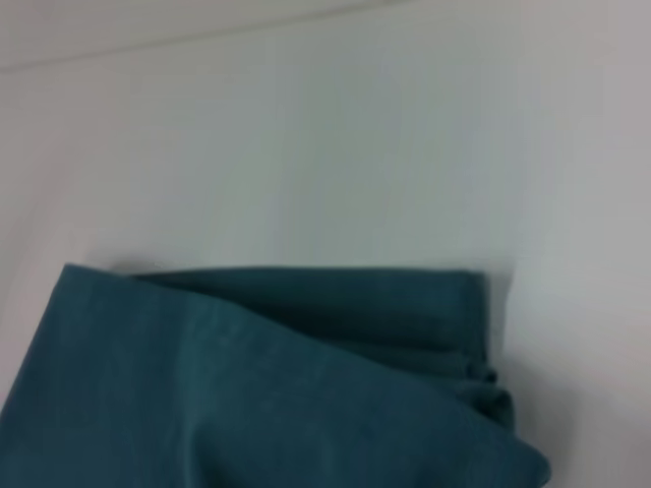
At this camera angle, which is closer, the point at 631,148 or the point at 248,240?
the point at 631,148

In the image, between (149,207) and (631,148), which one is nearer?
(631,148)

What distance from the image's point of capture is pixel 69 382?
12.57 inches

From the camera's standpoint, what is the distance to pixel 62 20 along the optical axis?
493mm

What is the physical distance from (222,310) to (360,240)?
0.233 ft

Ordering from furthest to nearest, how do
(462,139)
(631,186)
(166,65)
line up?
(166,65)
(462,139)
(631,186)

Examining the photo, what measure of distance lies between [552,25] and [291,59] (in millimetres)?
142

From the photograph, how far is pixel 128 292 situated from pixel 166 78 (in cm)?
15.2

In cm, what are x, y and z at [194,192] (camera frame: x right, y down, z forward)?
(-7.6, -3.0, 34.4)

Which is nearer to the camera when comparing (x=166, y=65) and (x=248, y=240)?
(x=248, y=240)

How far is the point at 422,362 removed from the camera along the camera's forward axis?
0.237 meters

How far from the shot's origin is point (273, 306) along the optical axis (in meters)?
0.280

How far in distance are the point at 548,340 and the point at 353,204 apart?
109 mm

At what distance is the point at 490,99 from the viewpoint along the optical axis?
0.279 metres

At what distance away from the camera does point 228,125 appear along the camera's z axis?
0.353 m

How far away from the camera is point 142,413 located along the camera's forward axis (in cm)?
29.1

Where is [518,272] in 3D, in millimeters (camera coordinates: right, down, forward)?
(73, 11, 242)

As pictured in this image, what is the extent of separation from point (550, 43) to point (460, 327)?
0.136 m

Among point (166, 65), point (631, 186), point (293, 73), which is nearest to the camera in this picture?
point (631, 186)

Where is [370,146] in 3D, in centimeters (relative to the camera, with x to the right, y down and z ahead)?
(1.9, -4.8, 30.0)

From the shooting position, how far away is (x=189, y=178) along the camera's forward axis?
0.351 m

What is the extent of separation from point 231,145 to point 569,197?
0.184 m

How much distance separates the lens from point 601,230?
0.233 m
